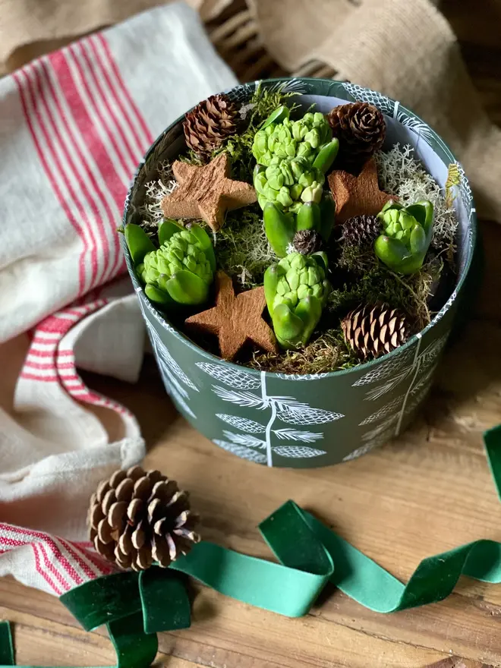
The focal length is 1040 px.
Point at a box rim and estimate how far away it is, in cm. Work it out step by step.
Location: (321, 374)
Opposite edges: (124, 247), (476, 241)
Size in pixels = √((476 - 124)² + (247 - 241)²) = 352 px
Real size ≈ 20.7 cm
Distance from the camera = focal length · real size / size in pixels = 1040 · 20.7 / 352 = 61.2 cm
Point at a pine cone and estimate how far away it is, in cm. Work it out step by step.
Location: (140, 519)
Opposite edges: (90, 502), (199, 539)
Size in pixels = √((199 - 90)² + (539 - 502)²) = 115 px
Real size ≈ 7.6 cm
Distance from the camera = focal length · real size / size in pixels = 1040 · 7.6 / 115 = 68.7 cm
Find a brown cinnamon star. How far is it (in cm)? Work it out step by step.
Location: (206, 192)
Opposite edges: (163, 198), (253, 187)
Size in pixels = √((253 - 163)² + (198 - 187)²) = 91 px
Real size ≈ 5.6 cm
Distance from the camera = focal length · real size / size in pixels = 1040 · 5.6 / 91 = 64.0 cm
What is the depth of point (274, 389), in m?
0.61
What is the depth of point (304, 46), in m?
0.83
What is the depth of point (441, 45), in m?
0.77
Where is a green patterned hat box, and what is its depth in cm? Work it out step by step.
Location: (316, 397)
Opposite edges: (265, 464), (386, 99)
Size in pixels = √((386 - 265)² + (464 - 99)²) = 385 px
Real size ≈ 24.3 cm
Distance from the camera = focal length · real size / size in pixels = 1040 · 24.3 / 385 = 65.6 cm
